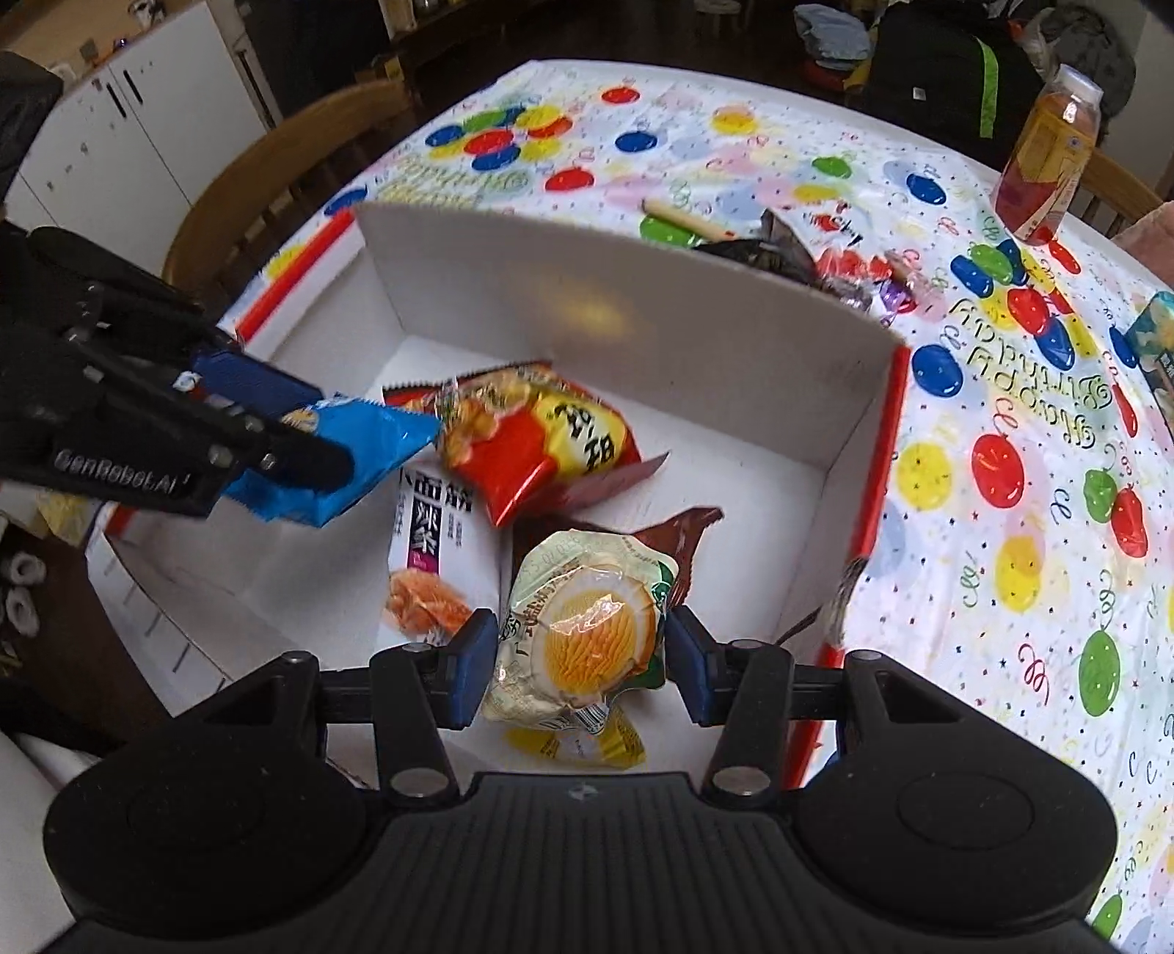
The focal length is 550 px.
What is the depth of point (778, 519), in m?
0.265
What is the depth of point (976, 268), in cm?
33.1
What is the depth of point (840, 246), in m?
0.309
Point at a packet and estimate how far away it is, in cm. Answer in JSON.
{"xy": [580, 634], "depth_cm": 13.3}
